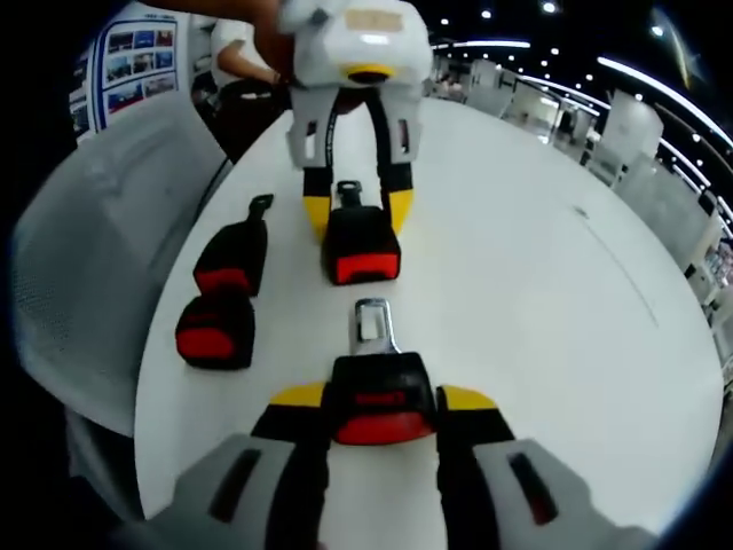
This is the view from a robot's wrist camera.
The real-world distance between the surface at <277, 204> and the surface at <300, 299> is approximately 14 centimeters.
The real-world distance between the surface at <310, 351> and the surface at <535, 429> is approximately 16 centimeters.
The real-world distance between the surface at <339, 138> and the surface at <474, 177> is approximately 28 centimeters.
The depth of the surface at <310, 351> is 14 centimeters.
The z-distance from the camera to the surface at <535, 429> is 11 centimeters.
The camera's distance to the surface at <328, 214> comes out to 18 centimeters.
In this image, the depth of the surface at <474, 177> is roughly 34 centimeters.
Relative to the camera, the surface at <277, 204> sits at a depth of 25 centimeters.
